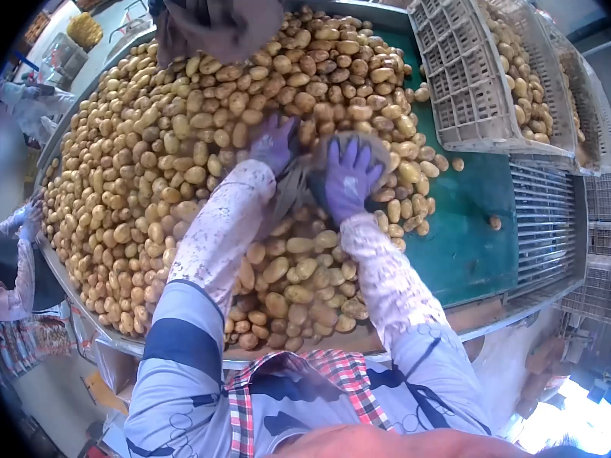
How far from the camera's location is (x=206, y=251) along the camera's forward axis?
26.0 cm

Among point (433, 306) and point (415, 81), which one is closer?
point (433, 306)

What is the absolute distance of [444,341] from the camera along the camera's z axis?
226mm

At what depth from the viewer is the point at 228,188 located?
1.101 ft

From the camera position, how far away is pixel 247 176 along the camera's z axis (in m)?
0.349

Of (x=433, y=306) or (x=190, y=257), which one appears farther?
(x=433, y=306)

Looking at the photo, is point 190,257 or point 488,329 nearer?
point 190,257

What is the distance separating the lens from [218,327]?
22.4 centimetres

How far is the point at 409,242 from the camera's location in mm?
532

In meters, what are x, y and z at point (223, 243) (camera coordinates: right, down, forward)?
(-0.104, 0.018, 0.285)

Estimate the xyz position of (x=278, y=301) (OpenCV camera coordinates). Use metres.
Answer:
(-0.056, 0.146, 0.456)

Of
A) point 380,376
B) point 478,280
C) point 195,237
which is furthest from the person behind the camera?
point 478,280

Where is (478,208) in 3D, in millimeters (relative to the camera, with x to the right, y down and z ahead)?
(493, -63, 538)

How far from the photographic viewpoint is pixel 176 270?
9.45 inches

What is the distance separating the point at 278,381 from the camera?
25.6 cm

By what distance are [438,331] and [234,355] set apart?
42.0 cm

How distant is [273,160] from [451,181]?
18.60 inches

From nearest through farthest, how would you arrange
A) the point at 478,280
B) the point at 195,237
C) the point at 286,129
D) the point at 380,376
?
the point at 380,376, the point at 195,237, the point at 286,129, the point at 478,280

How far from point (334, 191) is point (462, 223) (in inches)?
15.55

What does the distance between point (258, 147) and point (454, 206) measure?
1.672 feet

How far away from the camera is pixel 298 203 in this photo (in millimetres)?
414

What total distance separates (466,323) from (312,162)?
1.848ft

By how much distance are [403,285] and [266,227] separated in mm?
261
